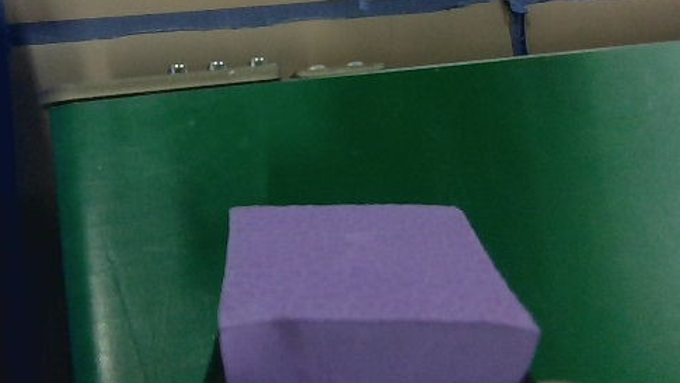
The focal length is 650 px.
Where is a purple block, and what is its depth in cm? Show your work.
Pixel: (377, 336)
Edges: (220, 329), (537, 329)
Size in pixels = 537 − 220 = 317 px
Real size ≈ 6.2 cm
Distance from the camera = focal length × real size / size in pixels = 650 × 6.2 / 317 = 12.7 cm
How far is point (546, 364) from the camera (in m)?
0.23
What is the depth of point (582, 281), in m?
0.24
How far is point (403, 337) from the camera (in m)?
0.13
